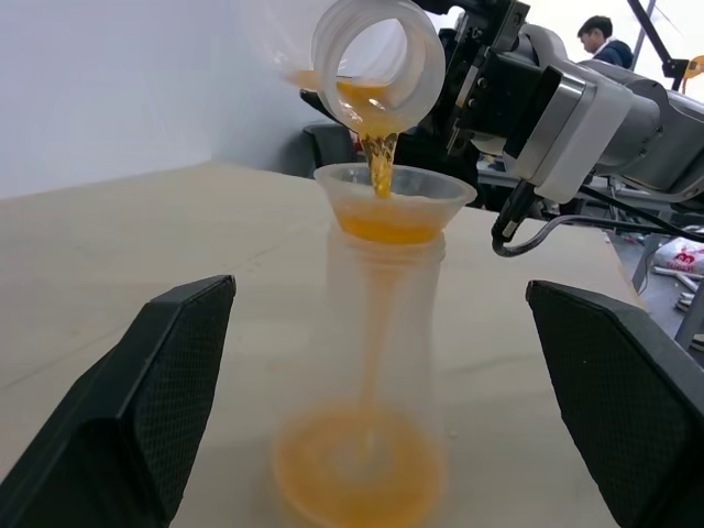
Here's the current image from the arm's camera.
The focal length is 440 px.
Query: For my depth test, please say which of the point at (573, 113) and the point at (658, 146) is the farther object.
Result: The point at (658, 146).
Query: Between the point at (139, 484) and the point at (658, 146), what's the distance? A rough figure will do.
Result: About 29 cm.
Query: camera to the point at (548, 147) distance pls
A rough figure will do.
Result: About 19 cm.
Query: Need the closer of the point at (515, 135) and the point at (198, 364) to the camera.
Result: The point at (198, 364).
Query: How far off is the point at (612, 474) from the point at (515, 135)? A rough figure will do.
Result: About 15 cm.
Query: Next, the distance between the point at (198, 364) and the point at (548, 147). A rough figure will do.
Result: About 17 cm.
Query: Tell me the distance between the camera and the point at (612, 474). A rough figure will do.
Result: About 7 cm.
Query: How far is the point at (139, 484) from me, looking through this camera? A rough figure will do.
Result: About 6 cm.
